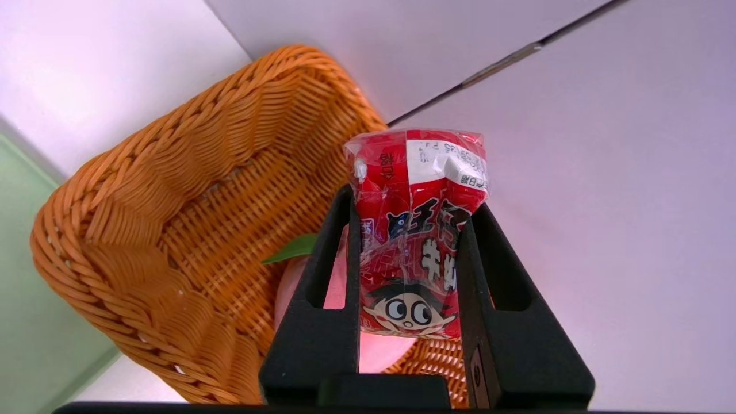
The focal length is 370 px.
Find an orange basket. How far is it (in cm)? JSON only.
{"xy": [185, 204], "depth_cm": 25.4}
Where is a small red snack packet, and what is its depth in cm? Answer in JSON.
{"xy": [417, 180], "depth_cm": 9.7}
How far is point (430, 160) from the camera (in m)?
0.095
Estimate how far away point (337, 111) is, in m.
0.262
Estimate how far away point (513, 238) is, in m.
0.269
